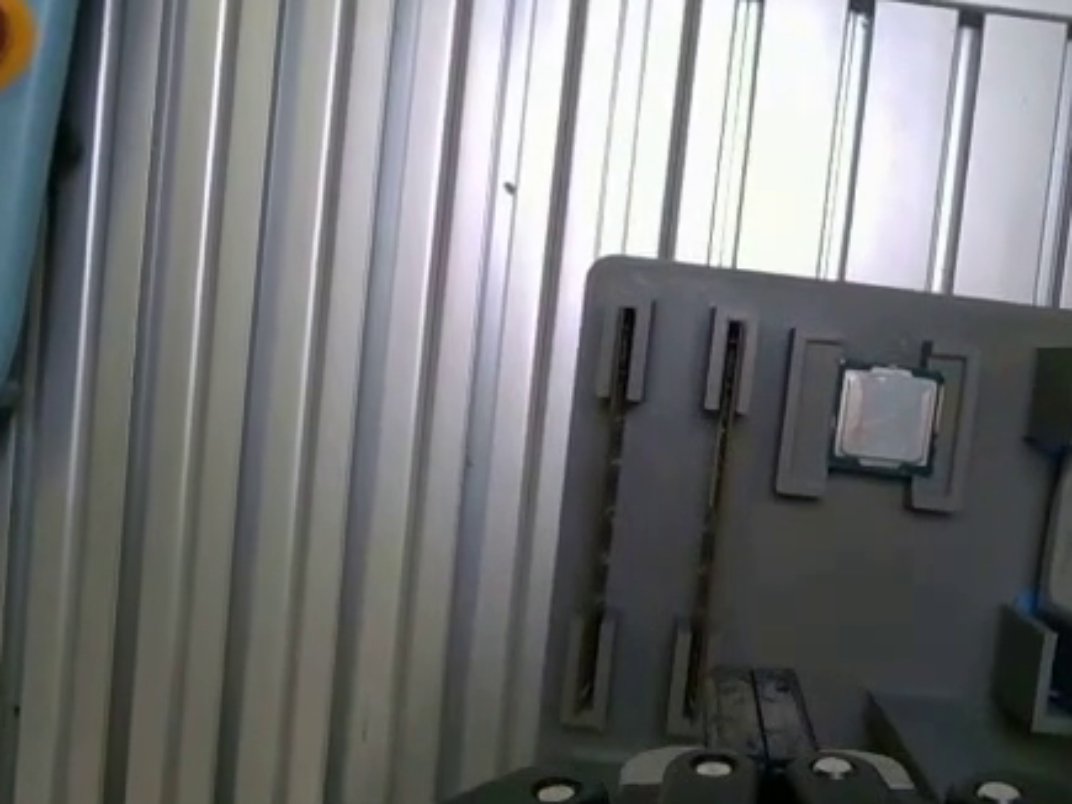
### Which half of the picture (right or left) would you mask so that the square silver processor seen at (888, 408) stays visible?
left

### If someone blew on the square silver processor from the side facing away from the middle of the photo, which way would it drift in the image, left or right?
left

